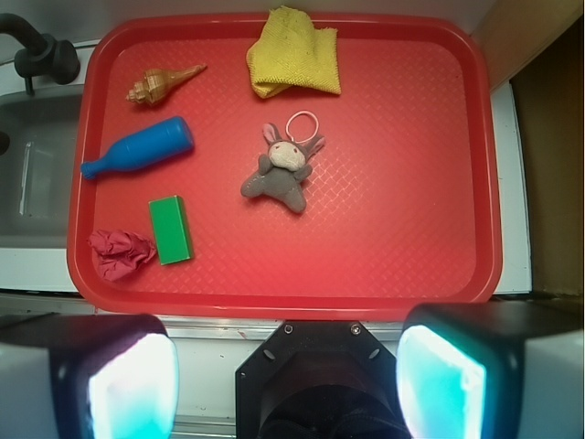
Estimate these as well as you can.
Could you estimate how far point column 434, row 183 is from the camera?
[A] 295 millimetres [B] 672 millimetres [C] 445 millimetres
A
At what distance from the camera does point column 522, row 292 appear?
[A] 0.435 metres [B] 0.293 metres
B
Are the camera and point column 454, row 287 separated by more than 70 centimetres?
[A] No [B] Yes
A
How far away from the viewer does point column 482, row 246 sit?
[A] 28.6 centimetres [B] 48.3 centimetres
A
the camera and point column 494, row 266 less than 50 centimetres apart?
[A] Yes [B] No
A
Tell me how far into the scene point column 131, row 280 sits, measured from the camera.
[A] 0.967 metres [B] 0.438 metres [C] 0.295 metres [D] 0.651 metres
C
